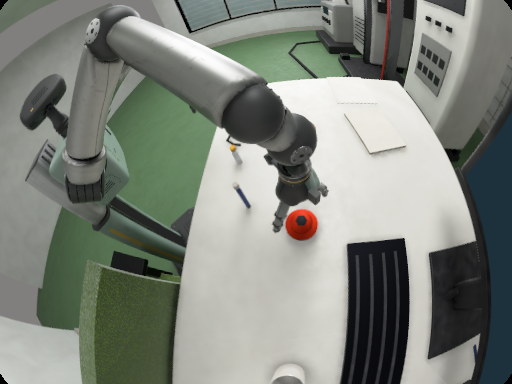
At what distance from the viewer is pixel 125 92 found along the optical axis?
4.19 meters

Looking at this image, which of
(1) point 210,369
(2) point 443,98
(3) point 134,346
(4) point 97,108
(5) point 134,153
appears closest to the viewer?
(4) point 97,108

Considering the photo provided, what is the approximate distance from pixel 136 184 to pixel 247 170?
6.341 ft

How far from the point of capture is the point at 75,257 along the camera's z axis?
5.703 feet

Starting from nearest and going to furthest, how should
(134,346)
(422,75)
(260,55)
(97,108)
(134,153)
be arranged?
(97,108) → (134,346) → (422,75) → (134,153) → (260,55)

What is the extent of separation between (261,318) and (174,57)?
610mm

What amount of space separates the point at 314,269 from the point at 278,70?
2997 millimetres

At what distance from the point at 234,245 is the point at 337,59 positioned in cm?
341.7

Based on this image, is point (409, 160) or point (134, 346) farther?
point (409, 160)

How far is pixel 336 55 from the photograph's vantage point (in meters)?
2.57

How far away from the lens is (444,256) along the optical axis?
0.38 metres

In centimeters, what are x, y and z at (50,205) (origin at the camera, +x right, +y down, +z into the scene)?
(-426.3, 28.0, 223.7)

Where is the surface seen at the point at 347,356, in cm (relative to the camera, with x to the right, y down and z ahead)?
(25.0, 45.0, 33.4)

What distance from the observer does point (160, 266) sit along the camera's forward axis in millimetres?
1417

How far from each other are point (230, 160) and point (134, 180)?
193.3 cm

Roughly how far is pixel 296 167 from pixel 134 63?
0.880 ft

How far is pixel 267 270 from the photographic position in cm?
53.7

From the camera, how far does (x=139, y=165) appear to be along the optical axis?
86.51 inches

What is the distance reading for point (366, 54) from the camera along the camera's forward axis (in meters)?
1.96

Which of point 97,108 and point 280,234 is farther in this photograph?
point 280,234

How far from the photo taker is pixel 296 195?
33.9 centimetres

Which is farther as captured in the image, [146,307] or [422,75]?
[422,75]

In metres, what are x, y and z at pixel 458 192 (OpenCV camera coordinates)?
(0.828, 0.002, 0.453)
